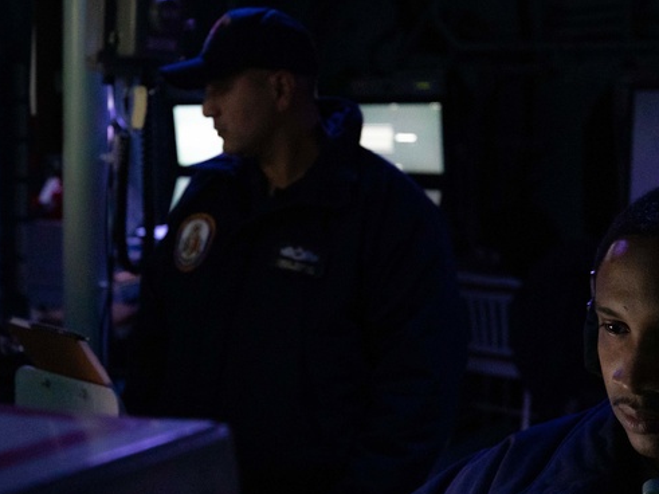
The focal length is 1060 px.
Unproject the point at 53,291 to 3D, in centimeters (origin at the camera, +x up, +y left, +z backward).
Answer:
(-25, 154, -589)

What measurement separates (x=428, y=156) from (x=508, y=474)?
4961 mm

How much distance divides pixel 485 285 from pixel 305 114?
2.97 meters

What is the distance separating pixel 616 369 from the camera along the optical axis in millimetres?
1186

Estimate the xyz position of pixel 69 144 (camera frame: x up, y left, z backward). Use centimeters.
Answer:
(26, 66, -268)

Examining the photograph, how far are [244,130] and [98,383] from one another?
128 cm

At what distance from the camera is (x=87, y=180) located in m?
2.67

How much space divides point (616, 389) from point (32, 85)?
2.02 m

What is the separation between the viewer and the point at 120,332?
4.16 metres

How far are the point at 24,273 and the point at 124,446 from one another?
22.8 ft

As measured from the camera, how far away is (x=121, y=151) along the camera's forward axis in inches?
105

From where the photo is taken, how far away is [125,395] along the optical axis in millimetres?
2454

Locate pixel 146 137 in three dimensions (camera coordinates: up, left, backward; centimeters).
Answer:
(30, 50, -289)

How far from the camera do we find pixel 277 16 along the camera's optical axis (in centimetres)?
238

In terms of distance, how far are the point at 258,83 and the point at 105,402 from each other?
52.7 inches

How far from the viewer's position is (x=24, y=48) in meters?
7.41

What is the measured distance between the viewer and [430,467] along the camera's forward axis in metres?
2.24

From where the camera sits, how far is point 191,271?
2327 mm
